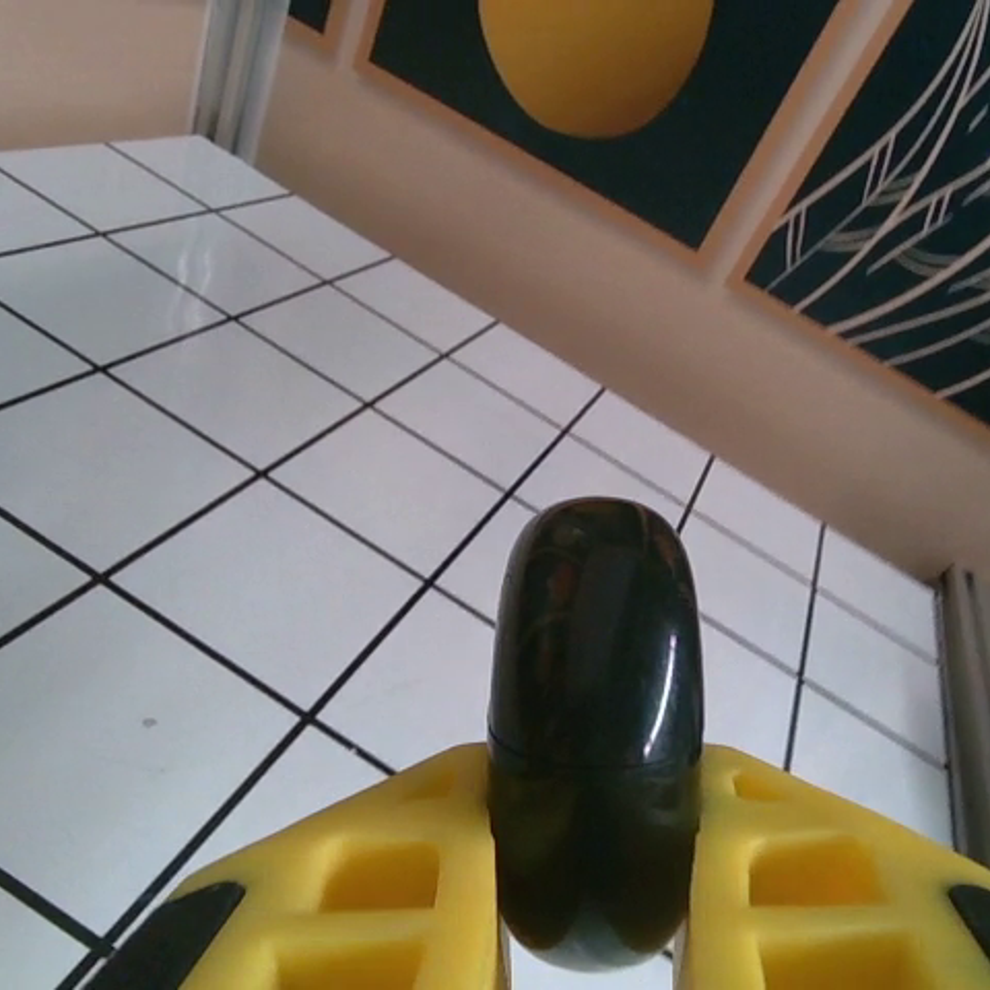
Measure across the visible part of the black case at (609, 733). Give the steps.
Real size ~ 1.9 cm
Edges: (487, 733), (702, 733)
Size in the image = 702 - 487 = 215 px
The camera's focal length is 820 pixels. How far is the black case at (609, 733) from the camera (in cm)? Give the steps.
Depth = focal length * real size / size in the image = 820 * 1.9 / 215 = 7.2 cm
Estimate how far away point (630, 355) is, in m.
0.692
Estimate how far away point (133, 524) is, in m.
0.347
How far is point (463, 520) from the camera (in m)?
0.446
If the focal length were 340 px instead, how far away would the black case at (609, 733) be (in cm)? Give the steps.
Depth = focal length * real size / size in the image = 340 * 1.9 / 215 = 3.0 cm
